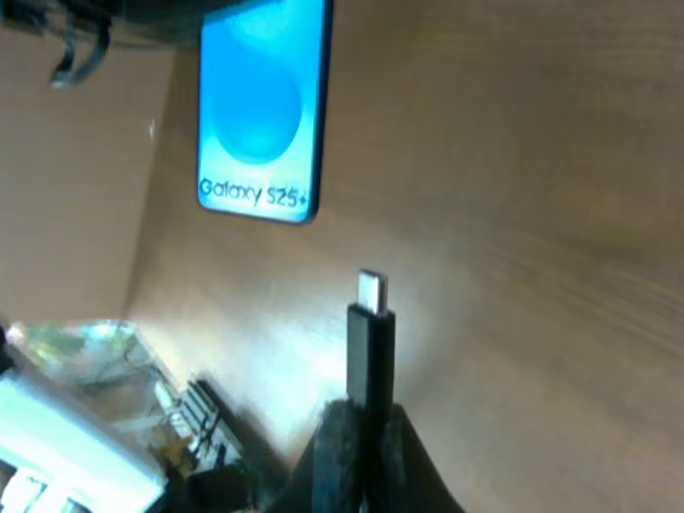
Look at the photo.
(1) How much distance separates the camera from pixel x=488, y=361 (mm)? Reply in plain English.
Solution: The depth of pixel x=488, y=361 is 362 mm.
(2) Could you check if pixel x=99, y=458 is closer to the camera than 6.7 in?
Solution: no
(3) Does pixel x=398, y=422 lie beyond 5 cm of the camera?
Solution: yes
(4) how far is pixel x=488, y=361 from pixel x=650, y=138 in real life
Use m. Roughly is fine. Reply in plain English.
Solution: From pixel x=650, y=138 to pixel x=488, y=361 it is 0.20 m.
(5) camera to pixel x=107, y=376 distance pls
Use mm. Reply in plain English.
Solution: Looking through the camera, pixel x=107, y=376 is about 2434 mm away.
